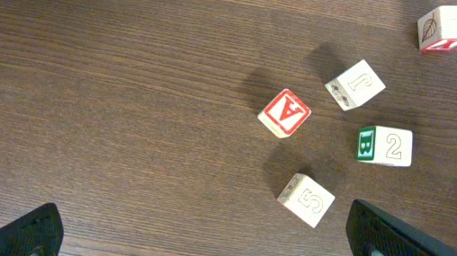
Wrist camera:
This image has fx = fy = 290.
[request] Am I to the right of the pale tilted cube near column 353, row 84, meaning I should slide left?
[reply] No.
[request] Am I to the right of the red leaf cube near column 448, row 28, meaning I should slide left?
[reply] No.
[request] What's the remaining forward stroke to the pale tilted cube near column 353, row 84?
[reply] 162 mm.
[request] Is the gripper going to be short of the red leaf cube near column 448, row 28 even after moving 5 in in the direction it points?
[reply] Yes.
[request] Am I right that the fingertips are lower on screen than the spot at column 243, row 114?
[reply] Yes.
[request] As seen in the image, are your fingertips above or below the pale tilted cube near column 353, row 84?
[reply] Below.
